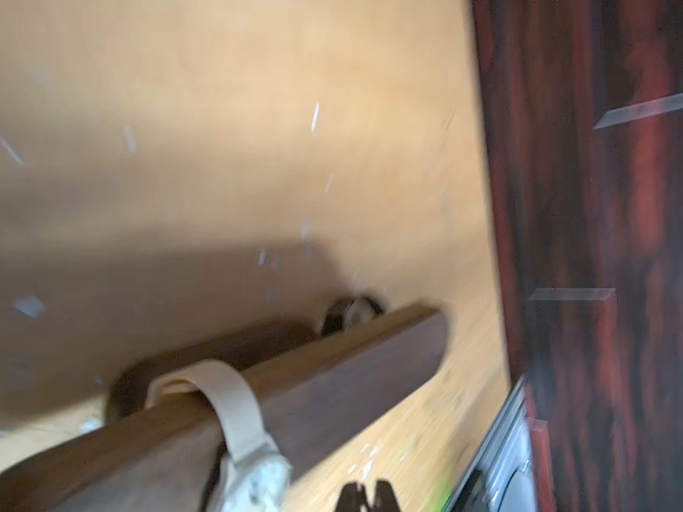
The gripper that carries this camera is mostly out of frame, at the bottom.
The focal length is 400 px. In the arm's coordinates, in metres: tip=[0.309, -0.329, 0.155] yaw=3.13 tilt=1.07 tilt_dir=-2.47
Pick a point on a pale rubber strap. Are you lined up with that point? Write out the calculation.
Pale rubber strap: at (210, 378)
Where the gripper would land, going straight down: (226, 458)
Offset right in the picture ~ 0.002 m
Offset up in the picture ~ 0.023 m
Picture right, in the arm's axes = (cos(yaw), sin(yaw)) = (cos(3.13), sin(3.13)) = (-1.000, 0.012)
Picture up, in the arm's axes = (-sin(yaw), cos(yaw)) = (-0.012, -1.000)
Move = offset right * picture right + offset up * picture up = 0.002 * (-1.000, 0.012) + 0.023 * (-0.012, -1.000) = (-0.002, -0.023) m
New position = tip + move = (0.309, -0.329) + (-0.002, -0.023) = (0.307, -0.352) m
Length of the move = sqrt((-0.002)**2 + (-0.023)**2) = 0.023 m
Lined up (within 0.02 m)? 0.023 >= 0.02, so no
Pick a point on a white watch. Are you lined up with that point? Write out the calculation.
White watch: at (245, 498)
Where the gripper would land, going straight down: (226, 458)
Offset right in the picture ~ 0.008 m
Offset up in the picture ~ -0.014 m
Picture right, in the arm's axes = (cos(yaw), sin(yaw)) = (cos(3.13), sin(3.13)) = (-1.000, 0.012)
Picture up, in the arm's axes = (-sin(yaw), cos(yaw)) = (-0.012, -1.000)
Move = offset right * picture right + offset up * picture up = 0.008 * (-1.000, 0.012) + (-0.014) * (-0.012, -1.000) = (-0.008, 0.014) m
New position = tip + move = (0.309, -0.329) + (-0.008, 0.014) = (0.301, -0.315) m
Length of the move = sqrt((-0.008)**2 + 0.014**2) = 0.016 m
Lined up (within 0.02 m)? 0.016 < 0.02, so yes
